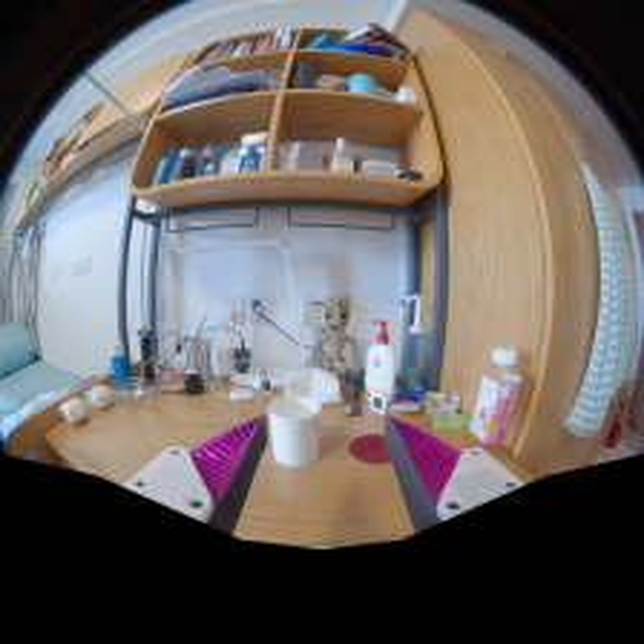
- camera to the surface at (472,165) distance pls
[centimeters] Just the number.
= 39.3
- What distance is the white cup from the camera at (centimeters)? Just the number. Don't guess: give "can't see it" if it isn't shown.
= 31.7
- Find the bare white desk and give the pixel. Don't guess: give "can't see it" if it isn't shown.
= can't see it
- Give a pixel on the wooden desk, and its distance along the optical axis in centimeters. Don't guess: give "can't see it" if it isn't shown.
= (130,438), 30.9 centimeters
